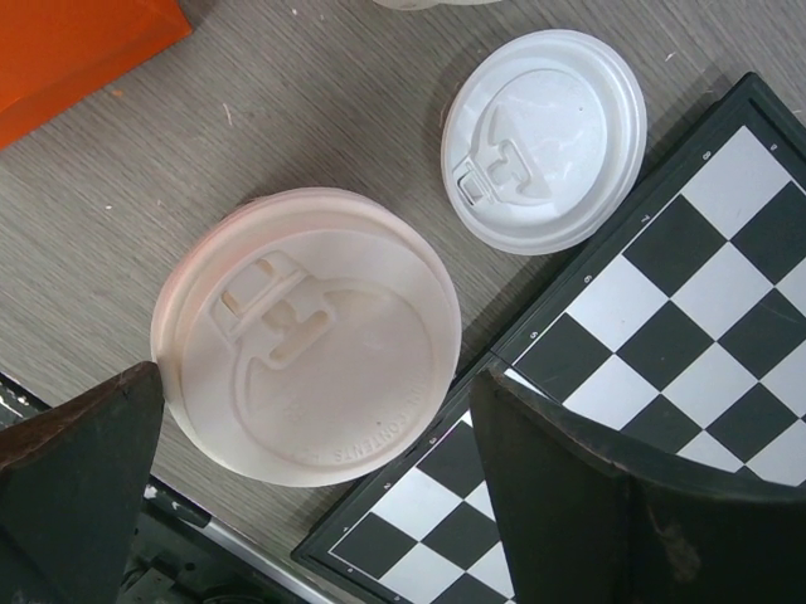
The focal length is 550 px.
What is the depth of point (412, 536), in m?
0.299
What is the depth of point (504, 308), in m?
0.277
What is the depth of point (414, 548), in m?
0.302
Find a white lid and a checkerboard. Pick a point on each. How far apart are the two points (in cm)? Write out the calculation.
White lid: at (542, 154), depth ≈ 24.4 cm
Checkerboard: at (690, 339), depth ≈ 26.3 cm
Offset across the image ≈ 11.7 cm
Depth offset = 26.3 − 24.4 = 1.9 cm
Total distance = √(offset across the image² + depth offset²) = √(11.7² + 1.9²) = 11.9 cm
